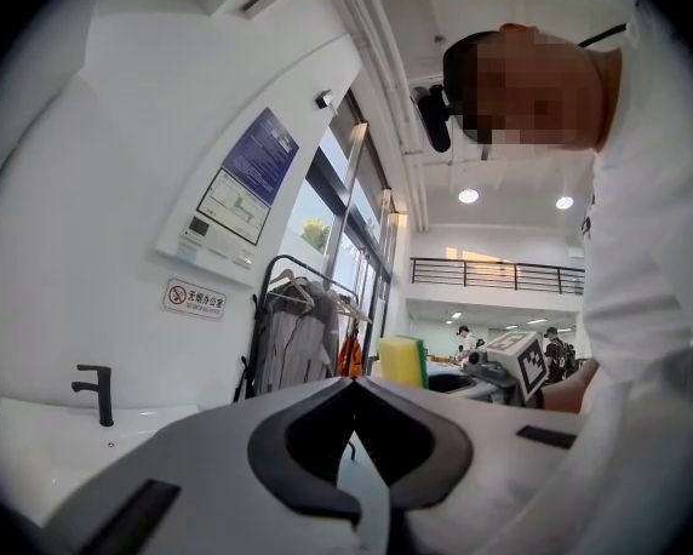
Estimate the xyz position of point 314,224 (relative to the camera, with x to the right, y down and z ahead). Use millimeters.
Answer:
(-326, -535, 1818)

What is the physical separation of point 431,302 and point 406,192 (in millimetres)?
2666

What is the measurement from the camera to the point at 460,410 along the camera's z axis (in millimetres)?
58

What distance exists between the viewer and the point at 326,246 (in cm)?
200.8

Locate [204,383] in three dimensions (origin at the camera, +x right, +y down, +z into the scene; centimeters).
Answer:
(-59.3, 43.4, 58.7)

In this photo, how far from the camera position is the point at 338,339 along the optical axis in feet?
3.167

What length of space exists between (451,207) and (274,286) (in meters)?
4.938

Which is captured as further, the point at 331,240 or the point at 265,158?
the point at 331,240

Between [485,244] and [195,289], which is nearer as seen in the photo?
[195,289]

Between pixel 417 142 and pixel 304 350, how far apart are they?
381.7 cm

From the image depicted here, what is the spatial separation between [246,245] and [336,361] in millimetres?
727

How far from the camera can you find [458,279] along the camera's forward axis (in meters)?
4.086

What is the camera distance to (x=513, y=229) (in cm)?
363.8

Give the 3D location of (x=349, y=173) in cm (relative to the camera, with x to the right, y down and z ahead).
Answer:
(3.4, -135.5, 222.7)

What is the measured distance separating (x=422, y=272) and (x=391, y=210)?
5.627ft

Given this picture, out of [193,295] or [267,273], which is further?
[267,273]

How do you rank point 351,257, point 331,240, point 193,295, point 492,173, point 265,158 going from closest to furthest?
point 193,295, point 265,158, point 331,240, point 351,257, point 492,173

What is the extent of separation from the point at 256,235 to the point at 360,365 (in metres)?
1.365

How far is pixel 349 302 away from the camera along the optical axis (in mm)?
1284

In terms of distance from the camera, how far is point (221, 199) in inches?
24.54

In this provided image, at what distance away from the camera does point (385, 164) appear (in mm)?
3308

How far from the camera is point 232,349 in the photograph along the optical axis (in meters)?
0.720

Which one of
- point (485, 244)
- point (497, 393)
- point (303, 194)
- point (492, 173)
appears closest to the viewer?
point (497, 393)
